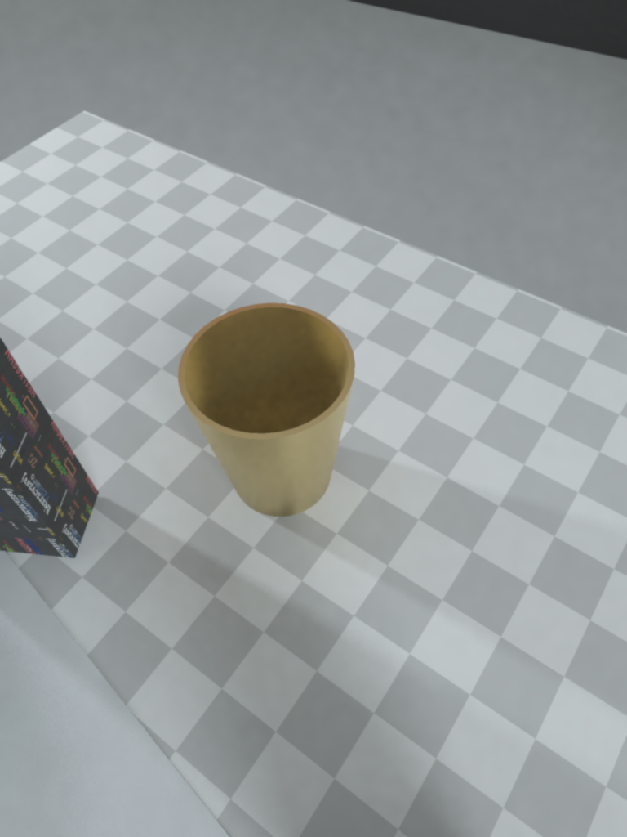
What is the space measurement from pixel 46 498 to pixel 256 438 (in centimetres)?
11.7

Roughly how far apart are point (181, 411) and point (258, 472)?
119 mm

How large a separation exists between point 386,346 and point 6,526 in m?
0.254

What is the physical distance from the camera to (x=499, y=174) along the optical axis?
191.7 centimetres

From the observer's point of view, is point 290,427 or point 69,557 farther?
point 290,427

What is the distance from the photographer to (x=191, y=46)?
2465 mm

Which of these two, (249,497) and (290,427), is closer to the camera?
(249,497)

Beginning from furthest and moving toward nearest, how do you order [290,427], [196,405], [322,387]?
1. [290,427]
2. [322,387]
3. [196,405]

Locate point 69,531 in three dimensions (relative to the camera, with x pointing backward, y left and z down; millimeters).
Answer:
(-338, 130, 60)

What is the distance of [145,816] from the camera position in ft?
0.907

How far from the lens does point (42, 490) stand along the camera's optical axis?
1.008 feet

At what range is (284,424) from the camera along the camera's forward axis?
38.3cm

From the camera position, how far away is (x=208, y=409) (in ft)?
1.079

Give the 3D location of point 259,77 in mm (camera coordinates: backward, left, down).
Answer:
(-2310, 197, -1237)

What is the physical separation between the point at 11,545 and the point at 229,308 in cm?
21.3

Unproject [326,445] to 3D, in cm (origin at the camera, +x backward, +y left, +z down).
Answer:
(-30.7, -0.6, 1.3)

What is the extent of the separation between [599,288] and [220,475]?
1.513 meters

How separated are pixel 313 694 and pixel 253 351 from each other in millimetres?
174

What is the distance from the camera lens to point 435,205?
1.841 metres

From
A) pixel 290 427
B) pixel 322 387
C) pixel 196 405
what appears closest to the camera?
pixel 196 405

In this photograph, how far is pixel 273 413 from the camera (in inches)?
14.79

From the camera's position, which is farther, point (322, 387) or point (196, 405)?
point (322, 387)

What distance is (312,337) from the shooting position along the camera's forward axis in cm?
32.5
